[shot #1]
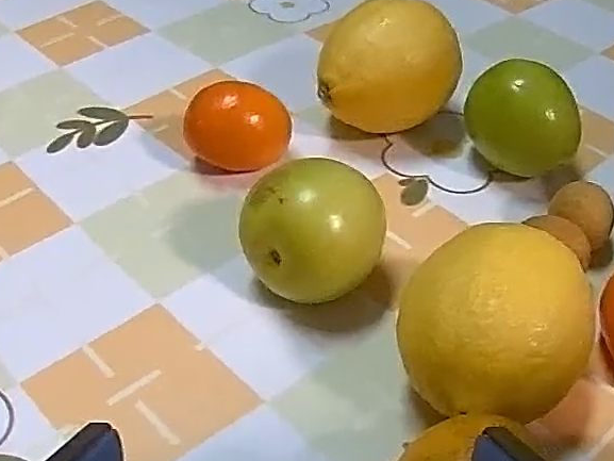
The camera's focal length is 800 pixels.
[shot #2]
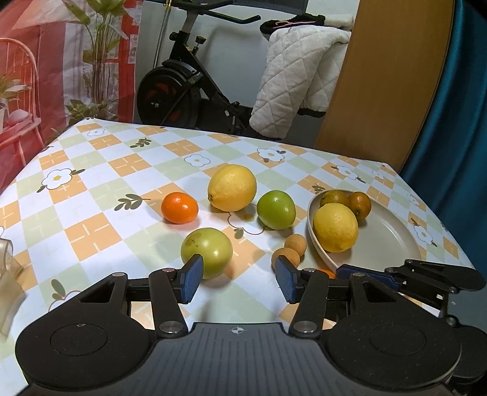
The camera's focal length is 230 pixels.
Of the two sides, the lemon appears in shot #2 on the right.
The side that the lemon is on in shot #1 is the right.
